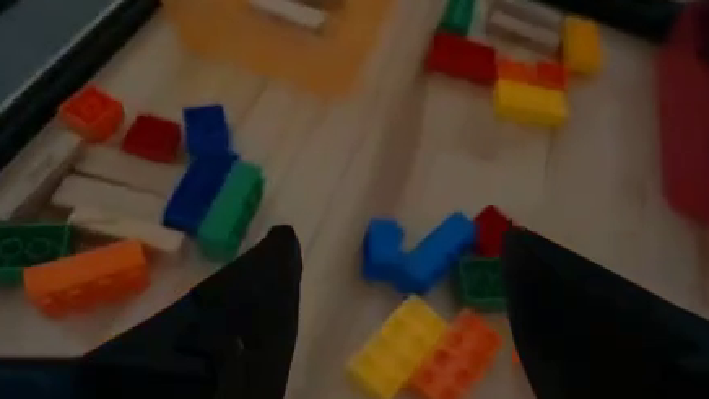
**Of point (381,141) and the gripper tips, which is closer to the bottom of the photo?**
the gripper tips

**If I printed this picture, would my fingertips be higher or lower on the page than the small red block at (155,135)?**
lower

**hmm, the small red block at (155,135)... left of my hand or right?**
left

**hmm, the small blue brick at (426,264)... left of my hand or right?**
right

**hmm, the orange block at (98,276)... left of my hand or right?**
left

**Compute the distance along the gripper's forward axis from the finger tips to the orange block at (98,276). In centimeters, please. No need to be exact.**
17 cm

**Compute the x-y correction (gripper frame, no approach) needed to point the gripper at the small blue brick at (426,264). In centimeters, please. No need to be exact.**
right 3 cm and down 13 cm

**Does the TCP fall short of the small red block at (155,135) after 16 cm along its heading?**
yep

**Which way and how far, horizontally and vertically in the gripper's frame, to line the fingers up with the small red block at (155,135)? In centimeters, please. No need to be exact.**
left 16 cm and down 6 cm

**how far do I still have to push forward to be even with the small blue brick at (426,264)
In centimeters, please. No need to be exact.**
21 cm

